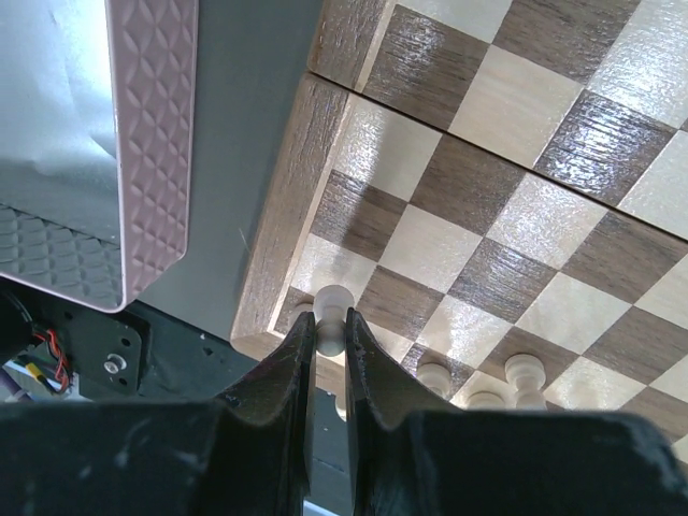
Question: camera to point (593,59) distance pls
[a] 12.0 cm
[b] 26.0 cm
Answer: [a] 12.0 cm

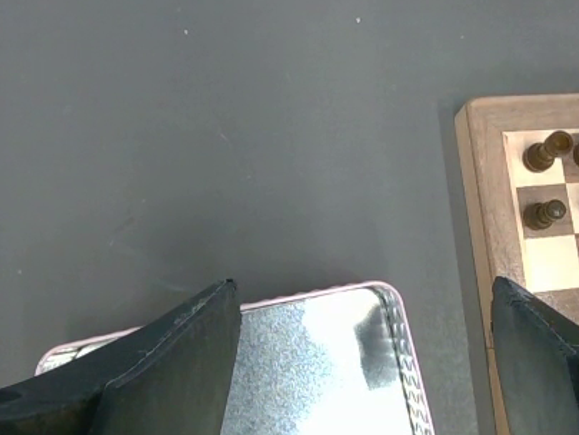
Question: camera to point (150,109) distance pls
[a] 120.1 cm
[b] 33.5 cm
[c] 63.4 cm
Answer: [b] 33.5 cm

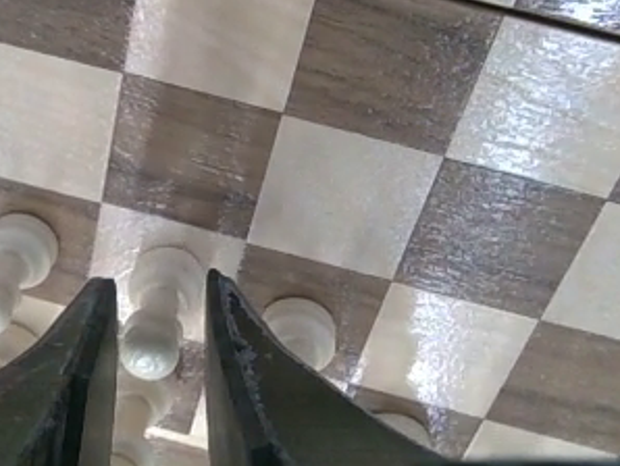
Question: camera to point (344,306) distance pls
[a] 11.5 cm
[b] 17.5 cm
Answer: [b] 17.5 cm

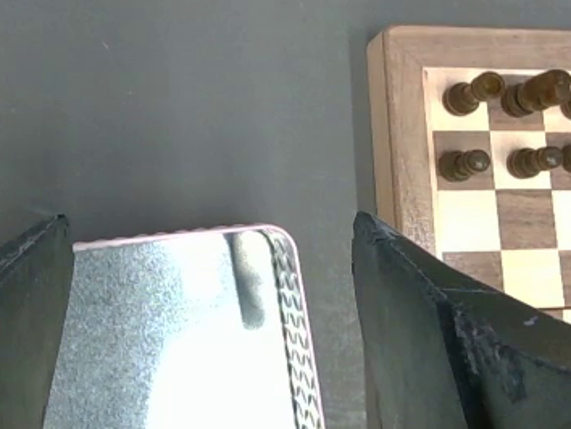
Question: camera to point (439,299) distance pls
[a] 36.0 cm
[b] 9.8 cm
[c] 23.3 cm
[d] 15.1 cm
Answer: [b] 9.8 cm

